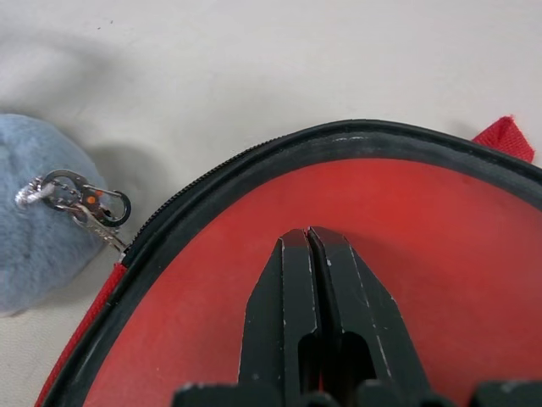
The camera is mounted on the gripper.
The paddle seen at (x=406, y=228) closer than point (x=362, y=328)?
no
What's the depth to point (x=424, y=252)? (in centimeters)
10.5
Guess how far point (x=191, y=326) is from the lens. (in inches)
3.9
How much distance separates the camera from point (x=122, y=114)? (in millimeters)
175
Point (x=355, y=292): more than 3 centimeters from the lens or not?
yes
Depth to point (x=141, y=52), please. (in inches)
8.0
